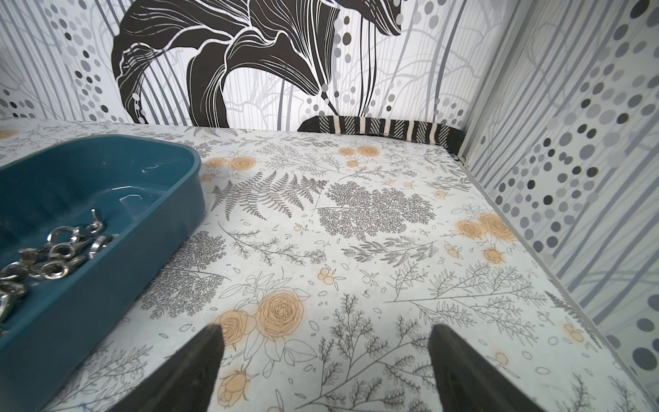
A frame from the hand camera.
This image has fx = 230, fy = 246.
- Can you tell how far the flower-printed table cover at <356, 249> is from the camera? No need to be exact.
- 251 mm
- Of point <385, 154> and point <343, 329>, which sits deeper in the scene?
- Point <385, 154>
- Give me the difference in range between point <525, 104> and point <169, 184>, the first being farther. No need to be exact.
- 69 mm
- Point <164, 37> — depth? No need to be exact.
- 398 mm
- What's the distance to point <583, 229> from the camera position? No need to be exact.
- 272 mm
- Less than 530 mm between the lens and point <103, 175>? Write 1 for yes and 0 for no.
- 1
